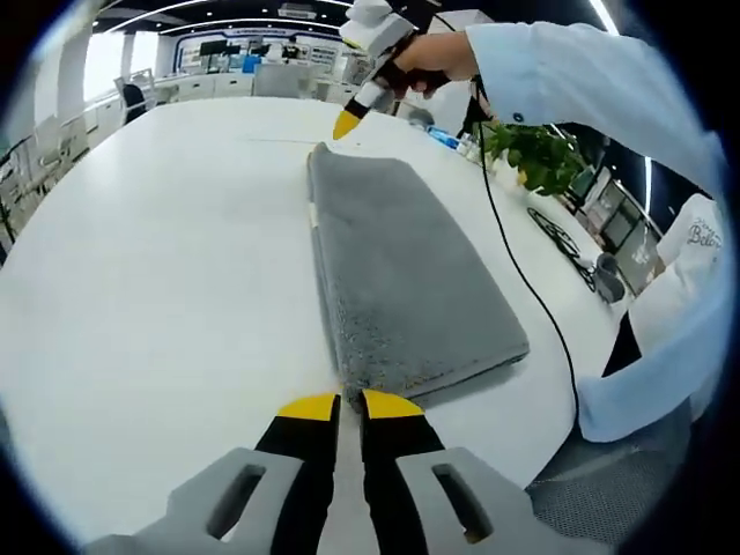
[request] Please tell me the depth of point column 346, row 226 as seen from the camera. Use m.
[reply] Close to 0.225 m.
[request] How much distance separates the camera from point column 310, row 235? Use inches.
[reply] 8.9 in.
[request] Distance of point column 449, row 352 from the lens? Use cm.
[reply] 15.8 cm.
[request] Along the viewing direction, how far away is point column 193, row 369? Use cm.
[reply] Roughly 11.8 cm.
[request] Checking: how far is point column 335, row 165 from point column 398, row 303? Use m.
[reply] approx 0.225 m
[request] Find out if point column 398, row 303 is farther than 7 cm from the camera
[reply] Yep.
